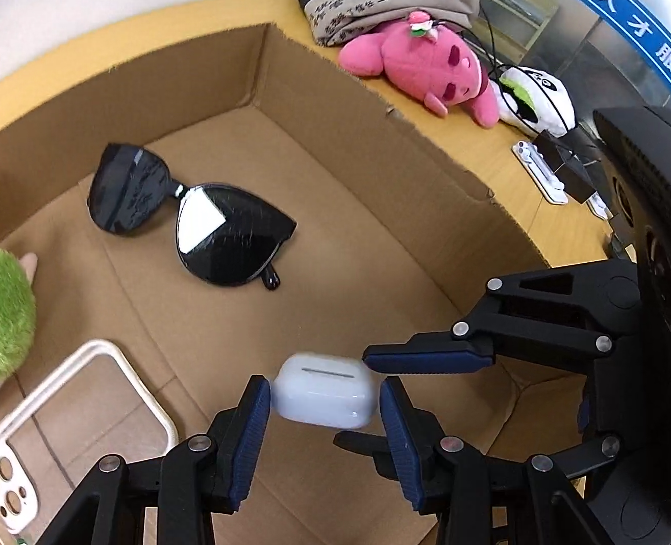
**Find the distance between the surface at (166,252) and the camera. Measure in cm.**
17.3 cm.

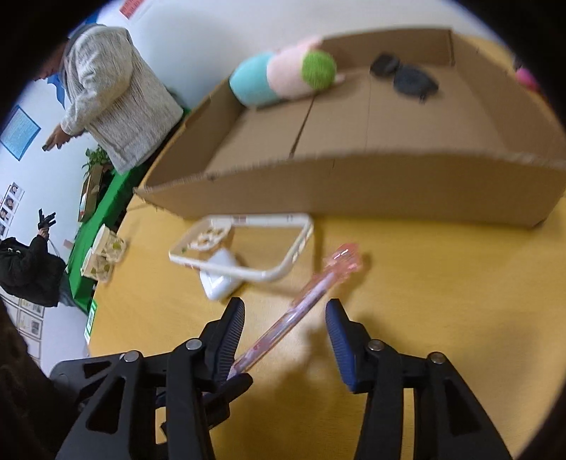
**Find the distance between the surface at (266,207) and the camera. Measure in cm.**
18.4 cm.

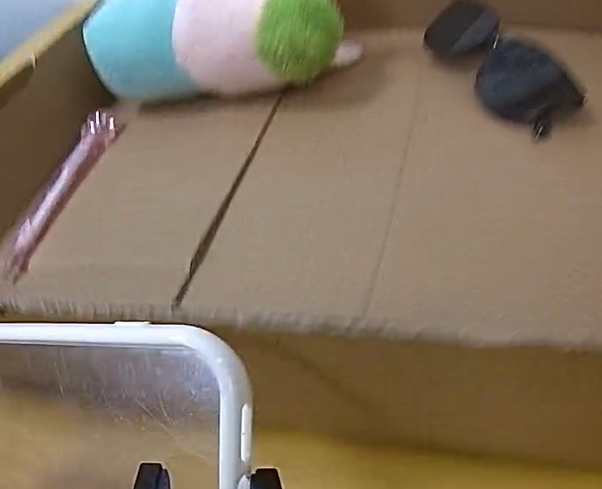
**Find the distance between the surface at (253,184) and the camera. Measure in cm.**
29.0 cm.

